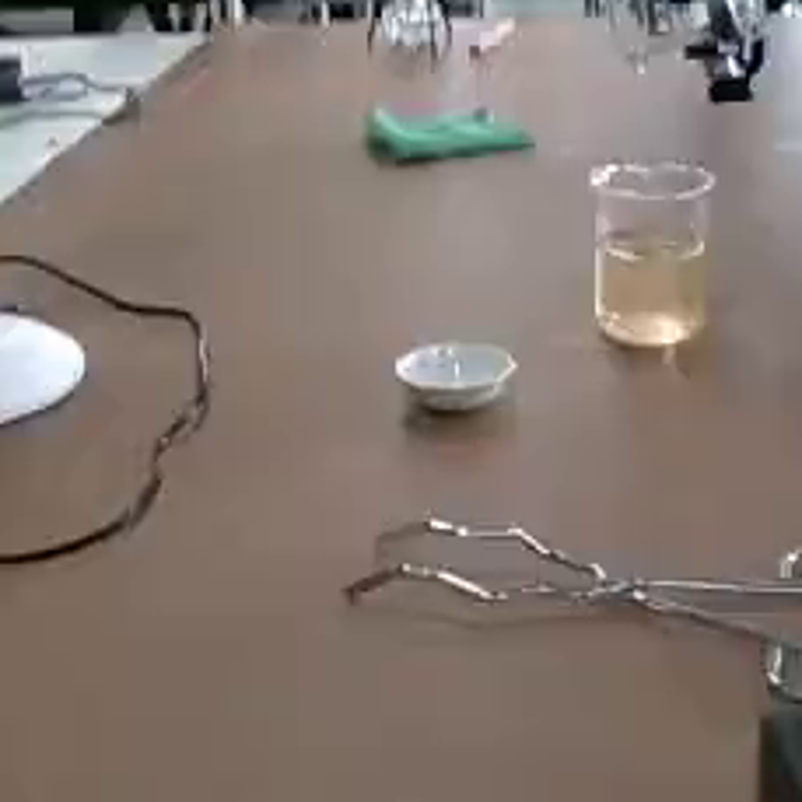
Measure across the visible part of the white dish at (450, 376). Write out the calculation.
Real span ≈ 6.2 cm
Edge pixels: (397, 378), (509, 378)
Apparent span = 509 − 397 = 112 px
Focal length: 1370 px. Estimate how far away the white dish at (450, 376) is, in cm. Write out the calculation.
Depth = focal length × real span ÷ apparent span = 1370 × 6.2 ÷ 112 = 75.8 cm
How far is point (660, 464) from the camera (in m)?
0.693
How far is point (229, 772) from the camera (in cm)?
48.7
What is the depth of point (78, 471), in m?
0.712
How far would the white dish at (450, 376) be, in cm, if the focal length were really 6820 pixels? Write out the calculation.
Depth = focal length × real span ÷ apparent span = 6820 × 6.2 ÷ 112 = 377.5 cm
